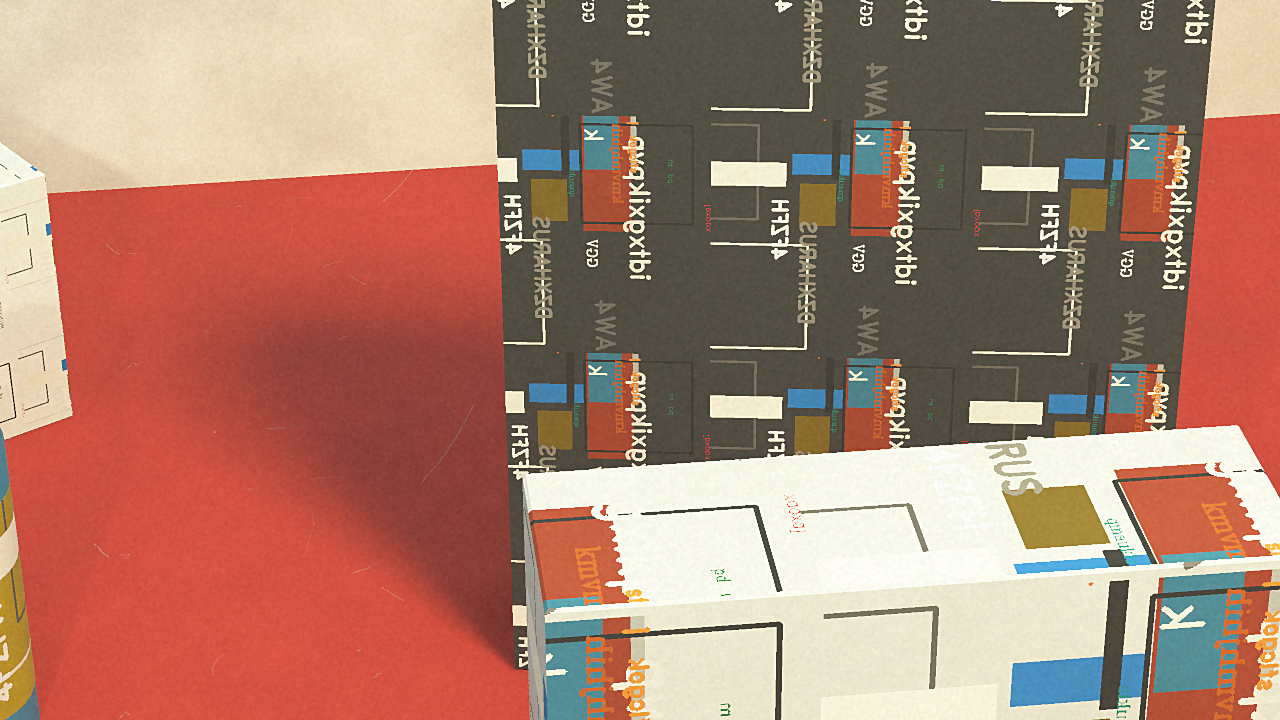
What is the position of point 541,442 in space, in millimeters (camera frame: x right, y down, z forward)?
(-31, 26, 941)

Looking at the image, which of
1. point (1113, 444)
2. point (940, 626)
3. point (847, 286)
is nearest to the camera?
point (940, 626)

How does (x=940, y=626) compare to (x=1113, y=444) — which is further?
(x=1113, y=444)

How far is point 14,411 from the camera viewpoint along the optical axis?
3.644 feet

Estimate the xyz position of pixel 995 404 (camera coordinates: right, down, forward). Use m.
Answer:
(0.109, 0.014, 0.926)

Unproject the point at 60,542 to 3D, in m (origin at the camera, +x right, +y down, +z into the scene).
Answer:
(-0.202, 0.063, 1.054)

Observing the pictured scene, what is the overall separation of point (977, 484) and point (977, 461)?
10mm

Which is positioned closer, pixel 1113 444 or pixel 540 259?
pixel 1113 444

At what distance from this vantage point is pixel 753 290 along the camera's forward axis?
0.911 m

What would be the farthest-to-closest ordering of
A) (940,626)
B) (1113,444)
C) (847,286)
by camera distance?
(847,286)
(1113,444)
(940,626)

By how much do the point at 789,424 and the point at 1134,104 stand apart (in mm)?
147

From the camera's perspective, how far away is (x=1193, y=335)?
117.6 cm

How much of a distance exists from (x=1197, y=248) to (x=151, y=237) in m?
0.431

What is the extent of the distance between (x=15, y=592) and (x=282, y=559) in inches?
5.25

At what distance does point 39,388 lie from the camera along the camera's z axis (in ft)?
3.653

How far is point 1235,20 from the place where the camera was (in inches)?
52.24

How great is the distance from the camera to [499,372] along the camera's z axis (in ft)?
3.790

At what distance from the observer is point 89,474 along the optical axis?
1.093 metres

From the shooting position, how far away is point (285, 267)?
4.039 feet

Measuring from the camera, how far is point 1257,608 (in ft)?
2.225

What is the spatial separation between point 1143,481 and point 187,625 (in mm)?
413

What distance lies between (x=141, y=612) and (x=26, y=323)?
0.140 meters
